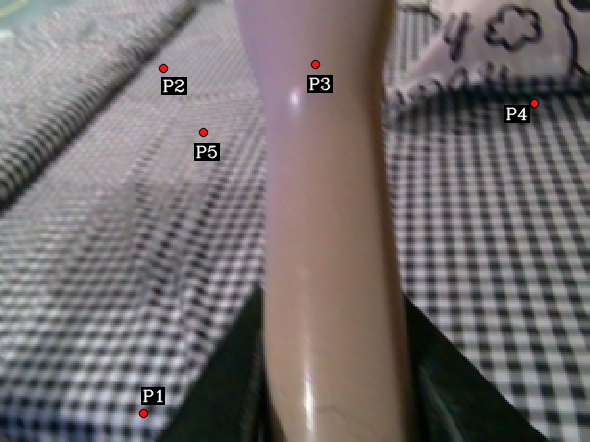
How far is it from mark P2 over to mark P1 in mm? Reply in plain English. roughly 940mm
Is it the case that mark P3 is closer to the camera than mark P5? yes
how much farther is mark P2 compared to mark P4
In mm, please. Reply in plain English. Depth difference is 459mm.
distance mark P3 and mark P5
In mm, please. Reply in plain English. Roughly 876mm in a straight line.
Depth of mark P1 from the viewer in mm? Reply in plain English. I'd estimate 520mm.
